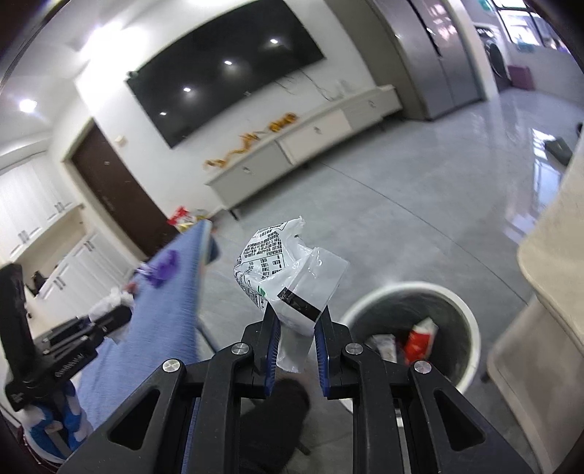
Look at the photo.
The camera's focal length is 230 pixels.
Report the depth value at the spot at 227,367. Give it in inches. 2.7
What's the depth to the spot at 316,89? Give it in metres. 1.630
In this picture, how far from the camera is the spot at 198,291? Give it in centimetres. 29.7
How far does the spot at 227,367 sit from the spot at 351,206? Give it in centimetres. 111.4
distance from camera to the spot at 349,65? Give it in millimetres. 1544
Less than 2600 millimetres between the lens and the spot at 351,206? Yes
